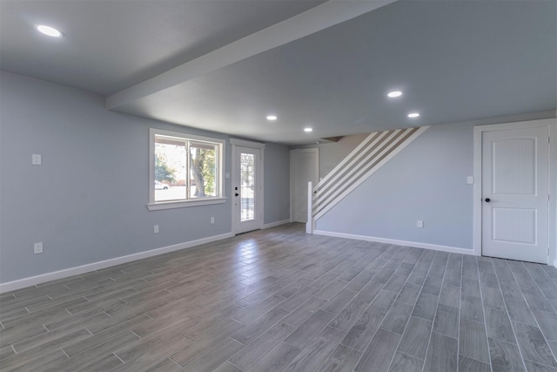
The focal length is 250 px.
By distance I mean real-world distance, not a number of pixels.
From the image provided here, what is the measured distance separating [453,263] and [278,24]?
408cm

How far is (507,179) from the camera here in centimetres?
403

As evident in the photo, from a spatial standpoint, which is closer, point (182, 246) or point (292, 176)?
point (182, 246)

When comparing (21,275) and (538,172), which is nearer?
(21,275)

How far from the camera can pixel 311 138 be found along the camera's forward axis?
6.14 m

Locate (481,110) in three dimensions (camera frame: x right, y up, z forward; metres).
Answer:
(2.93, 1.09, 3.66)

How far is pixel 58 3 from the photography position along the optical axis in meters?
1.71

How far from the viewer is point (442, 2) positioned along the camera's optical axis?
1455 mm

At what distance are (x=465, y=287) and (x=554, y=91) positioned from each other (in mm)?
2468

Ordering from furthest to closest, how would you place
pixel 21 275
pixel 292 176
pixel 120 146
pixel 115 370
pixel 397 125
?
pixel 292 176
pixel 397 125
pixel 120 146
pixel 21 275
pixel 115 370

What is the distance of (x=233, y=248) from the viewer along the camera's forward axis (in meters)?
4.68

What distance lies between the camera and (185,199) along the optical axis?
4793mm

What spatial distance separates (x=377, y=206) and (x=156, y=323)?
172 inches

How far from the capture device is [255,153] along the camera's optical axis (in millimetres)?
6387

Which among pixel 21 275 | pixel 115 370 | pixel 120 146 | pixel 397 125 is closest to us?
pixel 115 370

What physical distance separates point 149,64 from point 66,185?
6.65 ft

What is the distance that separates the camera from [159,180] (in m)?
4.44

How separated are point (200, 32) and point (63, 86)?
2443 millimetres

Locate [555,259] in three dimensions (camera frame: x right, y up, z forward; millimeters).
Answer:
(4003, -1056, 3662)

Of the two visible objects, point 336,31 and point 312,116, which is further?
point 312,116

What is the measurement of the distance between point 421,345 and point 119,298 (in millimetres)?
2923

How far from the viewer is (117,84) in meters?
3.08

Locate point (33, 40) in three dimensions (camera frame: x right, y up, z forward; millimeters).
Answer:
(-2078, 1233, 2150)
